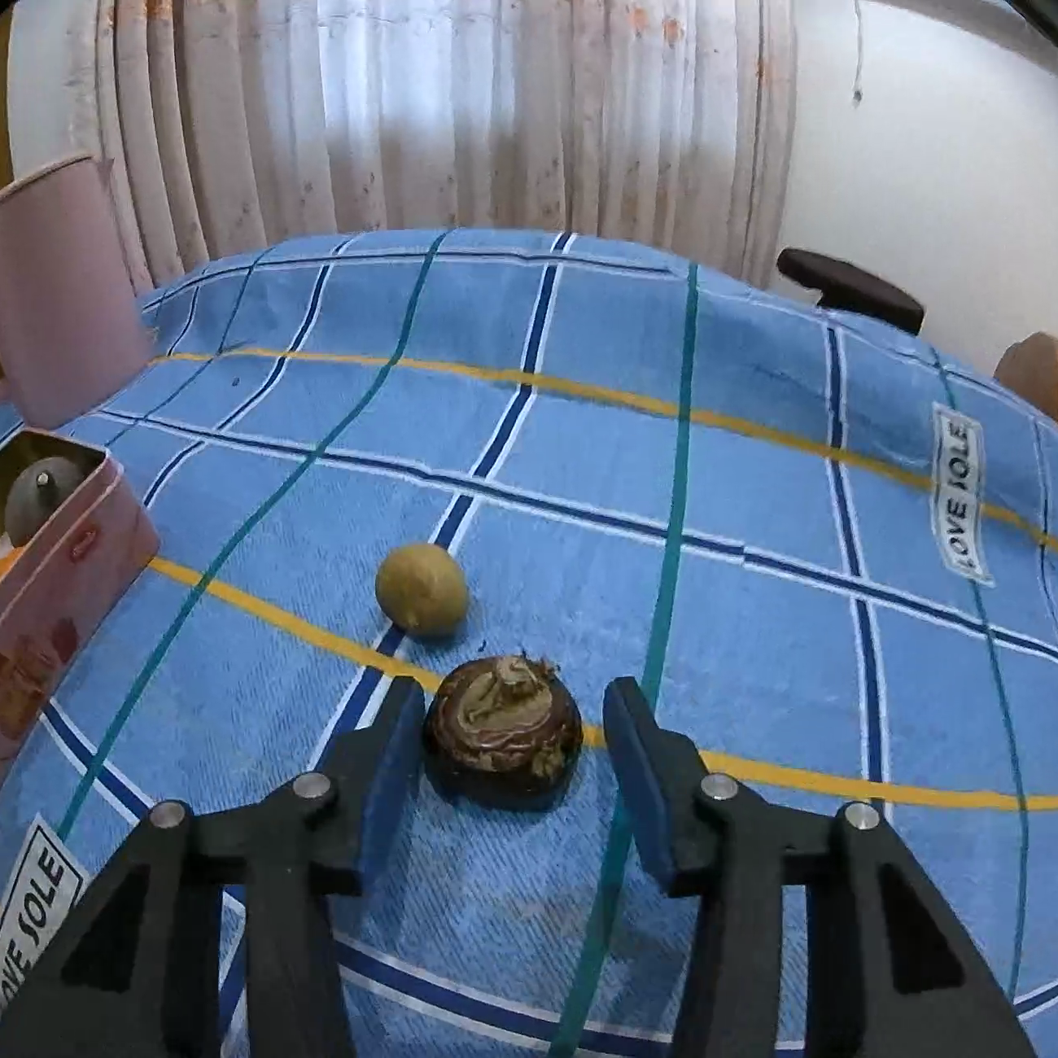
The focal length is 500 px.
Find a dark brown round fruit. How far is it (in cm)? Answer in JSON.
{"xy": [502, 729], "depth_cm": 10.8}
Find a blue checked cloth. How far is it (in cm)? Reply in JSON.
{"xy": [525, 439], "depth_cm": 20.9}
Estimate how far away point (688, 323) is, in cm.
21.4
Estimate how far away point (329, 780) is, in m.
0.07
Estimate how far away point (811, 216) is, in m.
1.51
